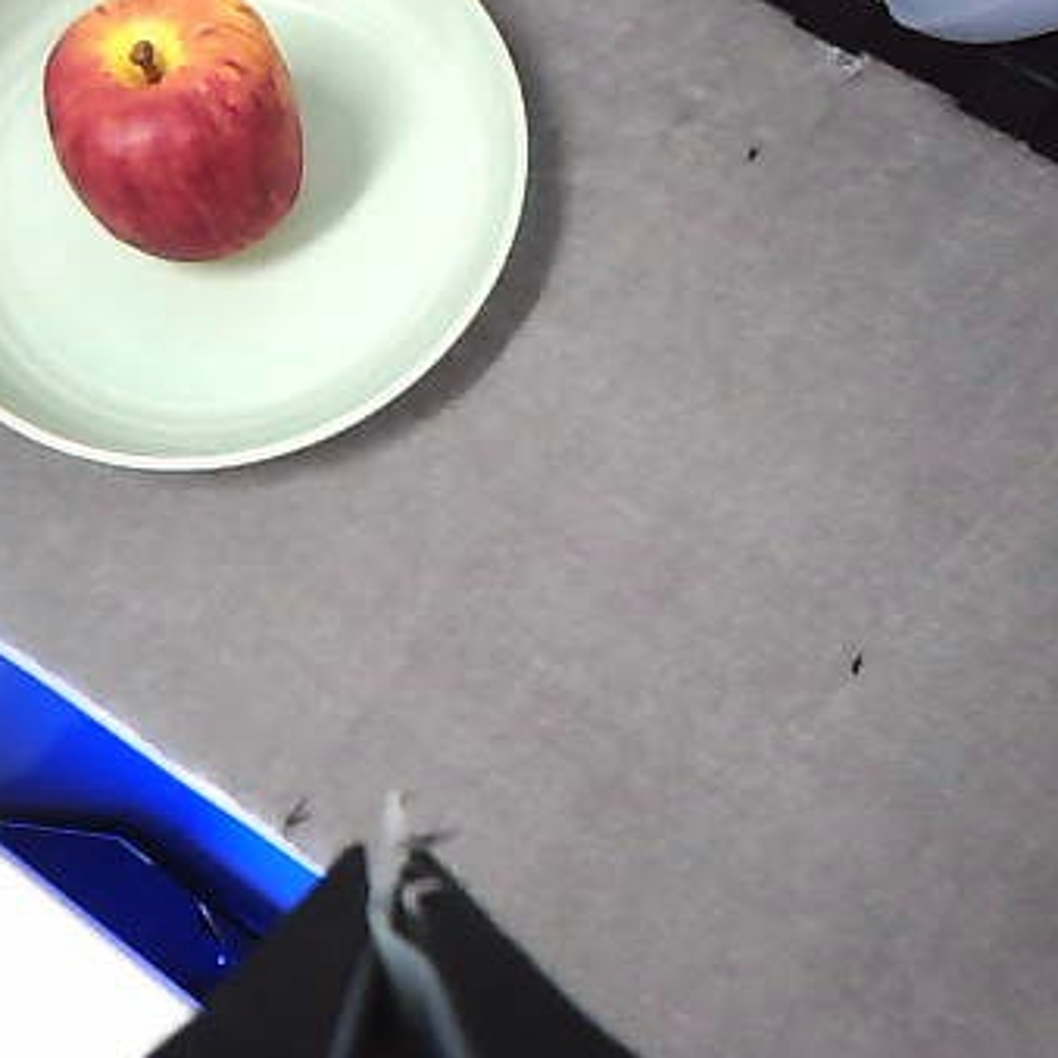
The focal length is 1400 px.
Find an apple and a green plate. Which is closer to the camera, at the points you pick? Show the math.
Apple: at (173, 123), depth ≈ 37.8 cm
Green plate: at (110, 351), depth ≈ 43.0 cm
Depths: 37.8 < 43.0
Closer to the camera: apple
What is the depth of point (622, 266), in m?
0.434
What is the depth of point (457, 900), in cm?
11.6
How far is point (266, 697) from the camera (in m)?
0.404
